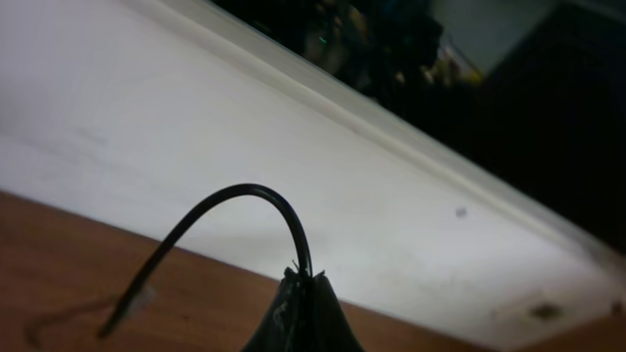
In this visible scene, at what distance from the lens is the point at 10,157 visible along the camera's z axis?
1.458ft

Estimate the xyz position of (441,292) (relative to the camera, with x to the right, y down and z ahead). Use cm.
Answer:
(27.2, 24.7, 68.7)

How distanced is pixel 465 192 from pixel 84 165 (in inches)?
22.06

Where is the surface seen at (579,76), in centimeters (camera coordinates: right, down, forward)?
(74.6, -27.8, 90.3)

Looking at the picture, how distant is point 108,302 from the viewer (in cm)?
46.2

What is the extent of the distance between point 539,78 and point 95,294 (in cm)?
126.2

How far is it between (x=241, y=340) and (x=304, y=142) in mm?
348

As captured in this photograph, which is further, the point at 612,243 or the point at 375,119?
the point at 612,243

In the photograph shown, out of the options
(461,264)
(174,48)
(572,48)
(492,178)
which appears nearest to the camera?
(174,48)

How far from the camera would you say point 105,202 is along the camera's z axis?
0.503m

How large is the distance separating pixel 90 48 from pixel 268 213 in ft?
1.028

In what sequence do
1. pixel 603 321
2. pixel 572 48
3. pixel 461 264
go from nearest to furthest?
pixel 461 264 < pixel 603 321 < pixel 572 48

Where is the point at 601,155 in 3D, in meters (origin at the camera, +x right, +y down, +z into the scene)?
(0.646, -0.045, 0.722)

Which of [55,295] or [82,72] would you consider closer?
[82,72]

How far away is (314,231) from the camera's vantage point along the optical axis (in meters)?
0.551

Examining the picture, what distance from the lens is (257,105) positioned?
395 millimetres

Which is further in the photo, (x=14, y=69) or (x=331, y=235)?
(x=331, y=235)

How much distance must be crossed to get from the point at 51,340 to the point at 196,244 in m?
0.227

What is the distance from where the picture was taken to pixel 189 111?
0.400 meters

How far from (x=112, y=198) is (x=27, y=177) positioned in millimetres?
116

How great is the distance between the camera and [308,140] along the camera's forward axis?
16.92 inches

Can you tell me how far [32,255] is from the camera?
44.9cm

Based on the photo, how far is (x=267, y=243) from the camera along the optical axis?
0.572 meters
